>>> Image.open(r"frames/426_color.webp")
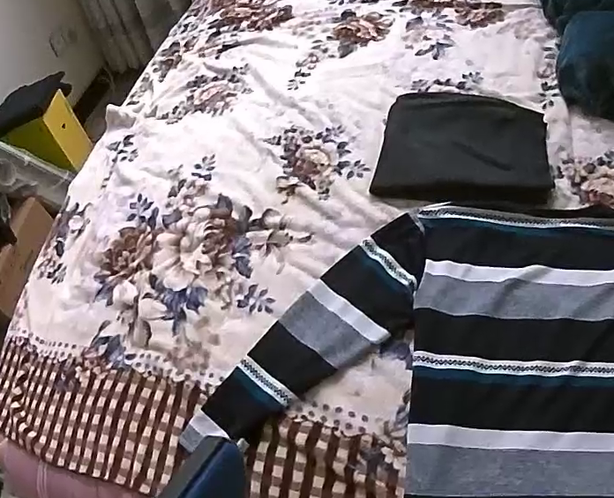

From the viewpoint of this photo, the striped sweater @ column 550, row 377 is 62.6 centimeters away.
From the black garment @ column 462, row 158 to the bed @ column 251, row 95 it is 50.3 centimeters.
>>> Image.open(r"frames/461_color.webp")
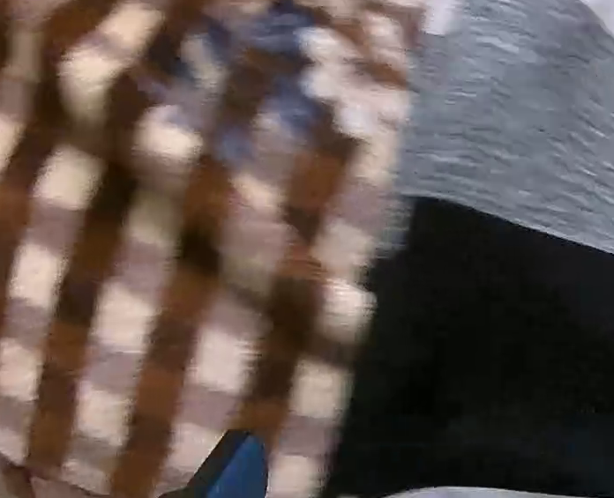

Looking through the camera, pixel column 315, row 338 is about 14.3 centimeters away.
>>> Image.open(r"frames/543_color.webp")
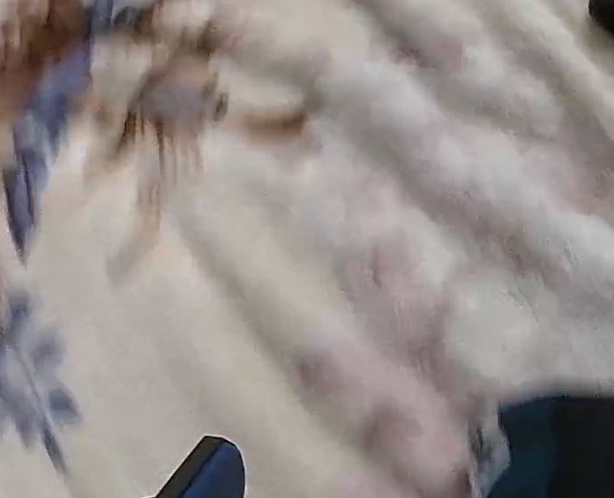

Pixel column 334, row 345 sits 16.9 centimeters from the camera.
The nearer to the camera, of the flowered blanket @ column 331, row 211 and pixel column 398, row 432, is pixel column 398, row 432.
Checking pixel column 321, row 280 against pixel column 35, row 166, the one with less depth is pixel column 321, row 280.
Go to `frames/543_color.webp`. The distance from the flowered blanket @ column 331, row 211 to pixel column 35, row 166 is 14.0 centimeters.
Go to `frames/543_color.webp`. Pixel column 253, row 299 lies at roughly 17.9 centimeters from the camera.
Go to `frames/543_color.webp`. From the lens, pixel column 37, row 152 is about 22.1 centimeters away.
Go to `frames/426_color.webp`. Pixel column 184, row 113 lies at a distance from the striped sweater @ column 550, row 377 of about 93.1 centimeters.
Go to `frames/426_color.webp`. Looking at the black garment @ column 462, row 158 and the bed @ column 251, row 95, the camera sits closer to the black garment.
